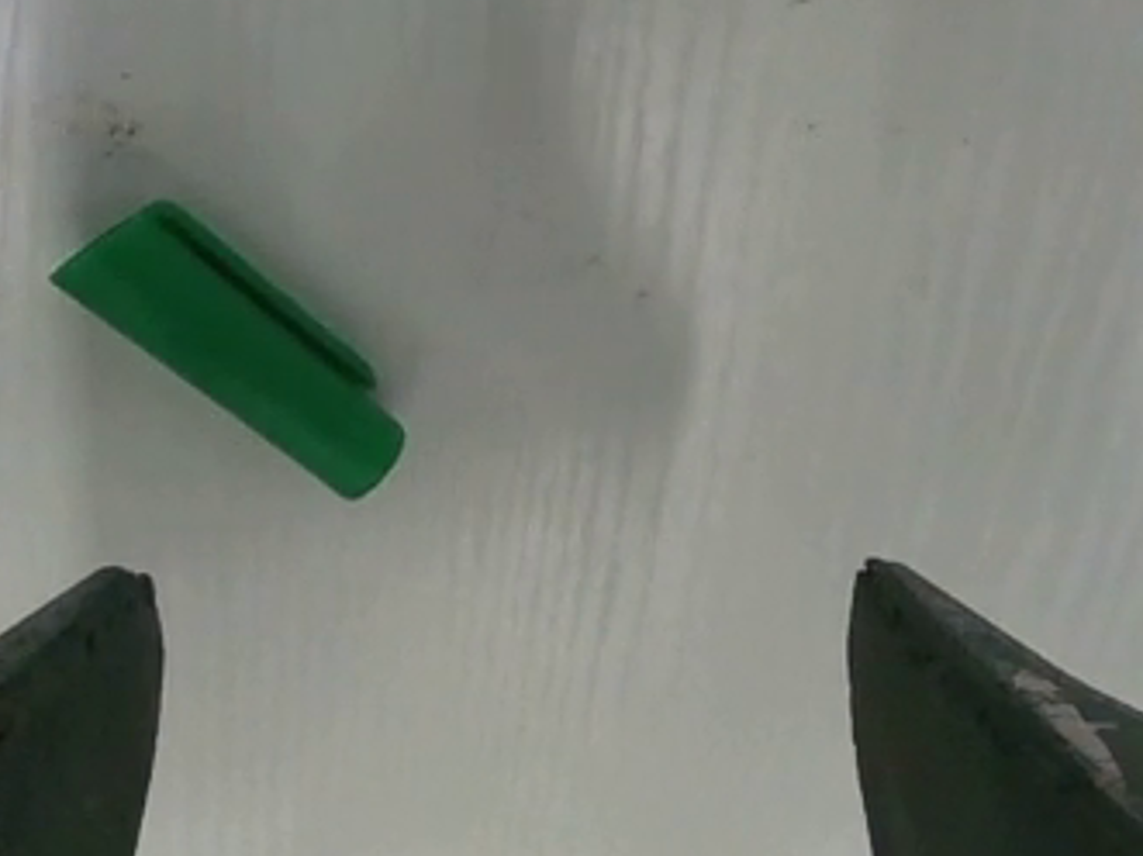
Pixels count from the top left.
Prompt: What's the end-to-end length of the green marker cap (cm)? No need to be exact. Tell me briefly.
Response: 4 centimetres.

